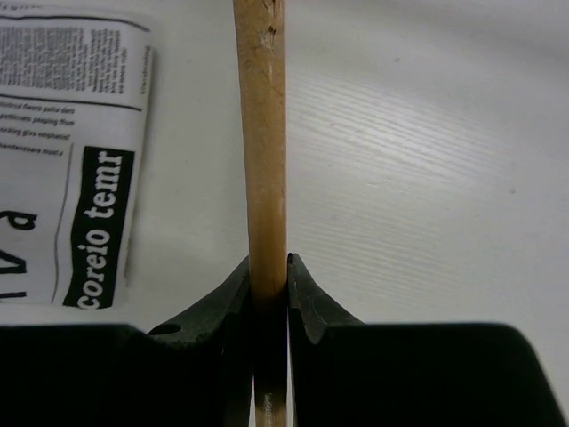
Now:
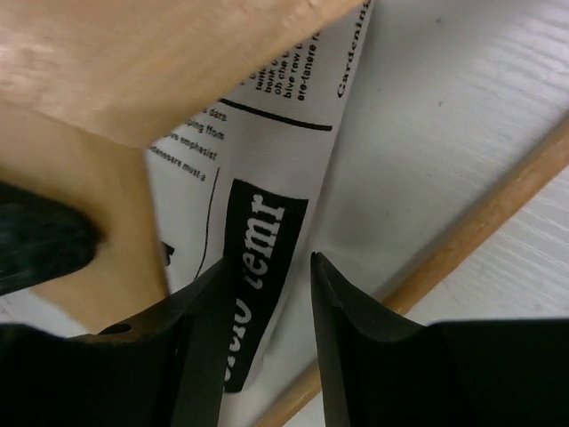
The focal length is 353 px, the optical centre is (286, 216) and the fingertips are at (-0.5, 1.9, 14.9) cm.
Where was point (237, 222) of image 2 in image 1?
[89, 173]
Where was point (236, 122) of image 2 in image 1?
[81, 112]
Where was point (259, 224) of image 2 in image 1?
[105, 169]
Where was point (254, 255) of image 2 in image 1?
[104, 192]
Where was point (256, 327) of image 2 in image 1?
[114, 242]
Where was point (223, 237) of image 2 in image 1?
[79, 187]
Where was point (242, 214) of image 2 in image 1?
[92, 167]
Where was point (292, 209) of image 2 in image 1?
[126, 156]
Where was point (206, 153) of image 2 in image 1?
[61, 137]
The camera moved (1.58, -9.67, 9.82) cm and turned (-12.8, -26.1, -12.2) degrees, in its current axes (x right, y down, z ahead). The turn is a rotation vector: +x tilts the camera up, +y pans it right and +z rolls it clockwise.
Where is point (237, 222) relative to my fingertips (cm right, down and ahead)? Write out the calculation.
Same point in image 1: (89, 173)
Lens distortion: small
With the camera's turn undone = (89, 173) rotated by (12.8, 26.1, 12.2) degrees = (281, 77)
Disparity in y = 77 - 222 = -145 px
Pixels from centre = 77 - 216 = -139 px
Depth = (focal length * move down - pixels from centre * move ahead) / disparity = (353 * (-9.67) - (-139) * 9.82) / (-145) = (-3413.51 - (-1364.98)) / (-145) = -2048.53 / (-145) = 14.1 cm
Right of the camera = (x - centre x) * depth / focal length = (237 - 286) * 14.1 / 353 = -2.0 cm
Down from the camera = (y - centre y) * depth / focal length = (222 - 216) * 14.1 / 353 = 0.2 cm
Offset = (right, down, depth) - fingertips = (-2.0, 0.2, 14.1) - (-0.5, 1.9, 14.9) = (-1.5, -1.7, -0.8) cm
If I closed now, would that point be between the fingertips? maybe
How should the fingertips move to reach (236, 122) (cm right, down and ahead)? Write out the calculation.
Same point in image 1: (81, 112)
Lens distortion: small
With the camera's turn undone = (81, 112) rotated by (12.8, 26.1, 12.2) degrees = (283, 14)
Disparity in y = 14 - 122 = -108 px
Pixels from centre = 14 - 216 = -202 px
Depth = (focal length * move down - pixels from centre * move ahead) / disparity = (353 * (-9.67) - (-202) * 9.82) / (-108) = (-3413.51 - (-1983.64)) / (-108) = -1429.87 / (-108) = 13.2 cm
Right of the camera = (x - centre x) * depth / focal length = (236 - 286) * 13.2 / 353 = -1.9 cm
Down from the camera = (y - centre y) * depth / focal length = (122 - 216) * 13.2 / 353 = -3.5 cm
Offset = (right, down, depth) - fingertips = (-1.9, -3.5, 13.2) - (-0.5, 1.9, 14.9) = (-1.4, -5.4, -1.7) cm
If I closed now, would that point be between the fingertips? no
